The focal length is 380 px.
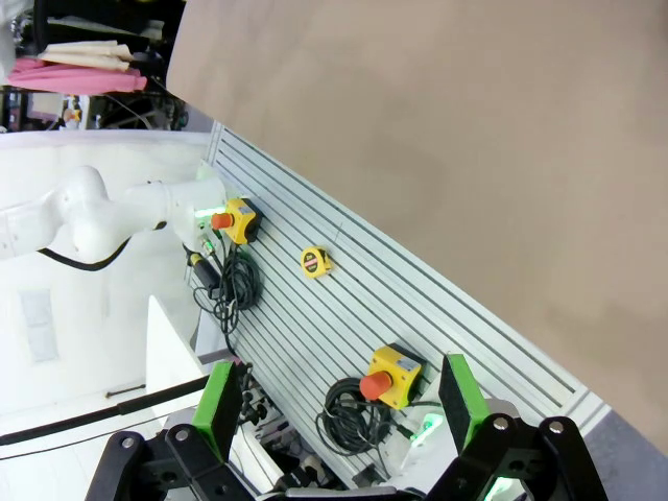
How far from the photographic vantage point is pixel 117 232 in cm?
71.0

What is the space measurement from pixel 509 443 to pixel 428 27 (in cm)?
42.0

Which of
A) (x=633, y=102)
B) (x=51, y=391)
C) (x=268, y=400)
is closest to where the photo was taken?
(x=633, y=102)

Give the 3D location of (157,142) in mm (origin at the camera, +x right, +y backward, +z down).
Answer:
(-934, -1798, -610)

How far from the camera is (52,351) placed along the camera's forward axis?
1.837 metres

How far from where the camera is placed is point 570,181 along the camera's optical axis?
0.294 metres

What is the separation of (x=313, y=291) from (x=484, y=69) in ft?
1.756

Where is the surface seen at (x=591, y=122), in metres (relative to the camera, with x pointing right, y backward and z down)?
(0.231, -0.269, -0.121)

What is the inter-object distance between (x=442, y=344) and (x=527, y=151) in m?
0.341

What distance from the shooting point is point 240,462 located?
0.868 meters

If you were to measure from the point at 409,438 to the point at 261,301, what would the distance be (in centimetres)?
47.9

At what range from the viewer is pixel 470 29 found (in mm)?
331

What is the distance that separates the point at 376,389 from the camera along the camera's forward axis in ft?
1.789

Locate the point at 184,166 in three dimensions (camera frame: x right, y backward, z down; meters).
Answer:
(-0.834, -1.970, -0.510)

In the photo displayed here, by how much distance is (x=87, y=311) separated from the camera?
1.918 m

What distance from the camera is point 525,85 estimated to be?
305mm

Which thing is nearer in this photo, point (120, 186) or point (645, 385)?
point (645, 385)

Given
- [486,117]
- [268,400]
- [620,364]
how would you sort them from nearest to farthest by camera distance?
1. [620,364]
2. [486,117]
3. [268,400]

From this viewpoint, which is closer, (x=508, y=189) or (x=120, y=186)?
(x=508, y=189)

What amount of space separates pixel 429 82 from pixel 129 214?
666 mm

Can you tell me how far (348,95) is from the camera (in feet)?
1.502

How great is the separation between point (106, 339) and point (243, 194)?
1884mm

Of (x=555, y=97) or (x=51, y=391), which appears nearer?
(x=555, y=97)
